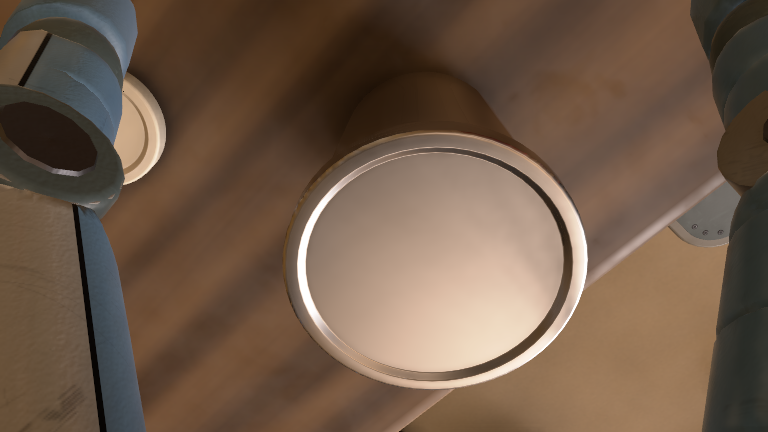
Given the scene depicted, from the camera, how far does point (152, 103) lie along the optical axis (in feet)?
0.89

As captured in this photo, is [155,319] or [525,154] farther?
[155,319]

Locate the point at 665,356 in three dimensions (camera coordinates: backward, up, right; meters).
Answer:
(-1.315, -0.303, 0.606)

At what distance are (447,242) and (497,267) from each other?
0.71 inches

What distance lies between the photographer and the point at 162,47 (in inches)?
10.57

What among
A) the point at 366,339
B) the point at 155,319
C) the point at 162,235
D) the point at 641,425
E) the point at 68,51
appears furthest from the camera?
the point at 641,425

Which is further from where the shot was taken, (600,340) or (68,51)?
(600,340)

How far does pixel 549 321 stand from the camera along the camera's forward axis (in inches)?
7.73

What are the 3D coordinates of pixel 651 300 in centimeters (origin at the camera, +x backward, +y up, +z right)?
(-125.1, -17.3, 54.8)

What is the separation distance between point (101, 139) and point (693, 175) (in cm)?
27.7

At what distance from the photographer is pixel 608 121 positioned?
0.28 metres

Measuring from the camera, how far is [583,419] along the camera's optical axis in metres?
1.40

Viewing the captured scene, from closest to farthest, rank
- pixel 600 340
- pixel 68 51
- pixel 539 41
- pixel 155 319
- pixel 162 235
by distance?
pixel 68 51, pixel 539 41, pixel 162 235, pixel 155 319, pixel 600 340

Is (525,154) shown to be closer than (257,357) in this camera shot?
Yes

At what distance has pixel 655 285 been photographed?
1.23 meters

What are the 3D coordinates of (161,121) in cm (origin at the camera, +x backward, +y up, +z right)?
(-27.5, 4.3, -10.0)

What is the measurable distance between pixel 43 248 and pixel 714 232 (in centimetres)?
98.1

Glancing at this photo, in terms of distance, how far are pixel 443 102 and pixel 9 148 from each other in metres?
0.16

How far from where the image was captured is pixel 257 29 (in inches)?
10.39

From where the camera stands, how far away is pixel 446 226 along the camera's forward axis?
183mm

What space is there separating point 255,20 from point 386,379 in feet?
0.53

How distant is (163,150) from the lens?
0.953ft

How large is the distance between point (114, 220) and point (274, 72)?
0.12m
